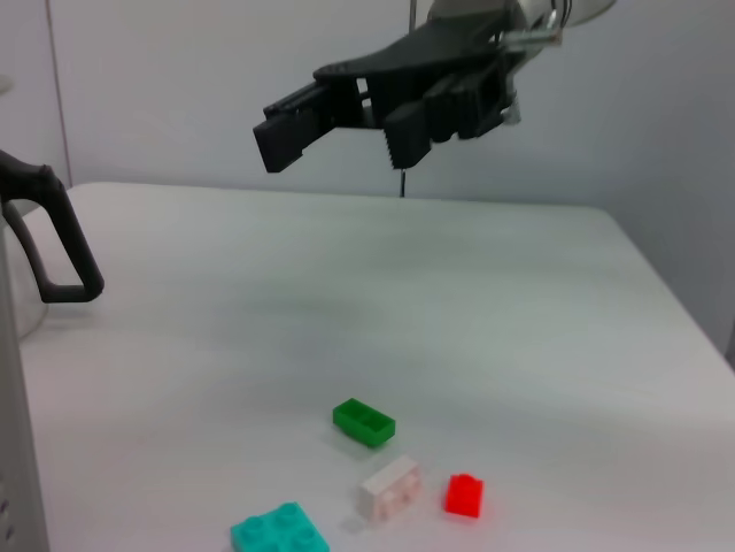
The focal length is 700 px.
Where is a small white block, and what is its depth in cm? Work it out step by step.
Location: (392, 489)
Edges: (359, 512), (419, 470)
Size in pixels = sqrt((419 - 359)^2 + (512 - 470)^2) = 73 px
Actual size ≈ 3.4 cm
Depth = focal length * actual size / size in pixels = 700 * 3.4 / 73 = 32.6 cm
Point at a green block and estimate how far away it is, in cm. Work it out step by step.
Location: (369, 426)
Edges: (334, 408), (390, 437)
Size in pixels = sqrt((390 - 334)^2 + (437 - 408)^2) = 63 px
Actual size ≈ 3.4 cm
Depth = focal length * actual size / size in pixels = 700 * 3.4 / 63 = 37.8 cm
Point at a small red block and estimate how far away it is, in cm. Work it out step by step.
Location: (465, 489)
Edges: (461, 515), (469, 475)
Size in pixels = sqrt((469 - 461)^2 + (515 - 475)^2) = 41 px
Actual size ≈ 1.8 cm
Depth = focal length * actual size / size in pixels = 700 * 1.8 / 41 = 30.7 cm
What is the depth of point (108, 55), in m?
0.744
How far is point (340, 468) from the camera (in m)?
0.347
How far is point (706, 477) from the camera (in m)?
0.348
